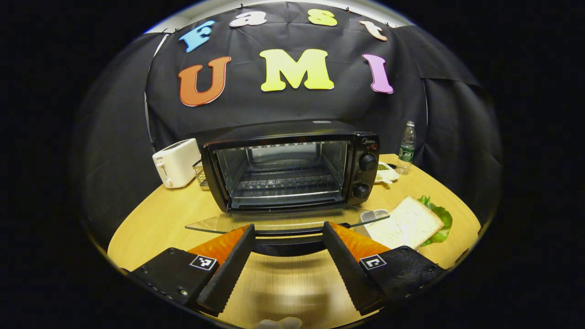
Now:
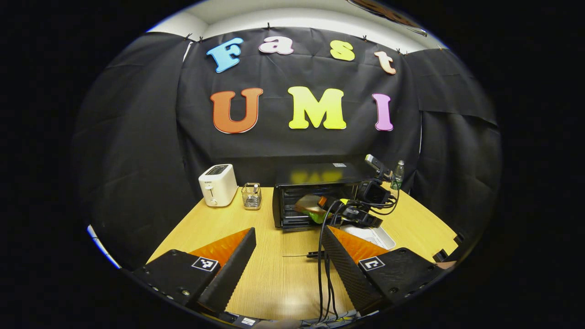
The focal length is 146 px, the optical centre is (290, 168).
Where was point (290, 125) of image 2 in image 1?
[263, 87]
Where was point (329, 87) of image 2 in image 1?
[309, 47]
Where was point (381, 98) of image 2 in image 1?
[374, 58]
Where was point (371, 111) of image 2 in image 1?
[364, 71]
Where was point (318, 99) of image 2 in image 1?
[296, 59]
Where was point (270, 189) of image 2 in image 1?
hidden
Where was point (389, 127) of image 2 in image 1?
[389, 89]
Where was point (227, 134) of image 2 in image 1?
[193, 107]
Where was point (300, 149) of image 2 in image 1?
[275, 115]
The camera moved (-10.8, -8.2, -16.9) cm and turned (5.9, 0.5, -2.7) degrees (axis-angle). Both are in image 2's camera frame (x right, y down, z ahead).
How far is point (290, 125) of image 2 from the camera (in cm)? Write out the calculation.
Same point in image 1: (263, 87)
Lens distortion: too large to triangulate
Depth by eye: about 74.5 cm
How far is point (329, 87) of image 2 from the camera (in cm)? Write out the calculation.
Same point in image 1: (309, 47)
Lens distortion: too large to triangulate
Depth by eye: about 70.0 cm
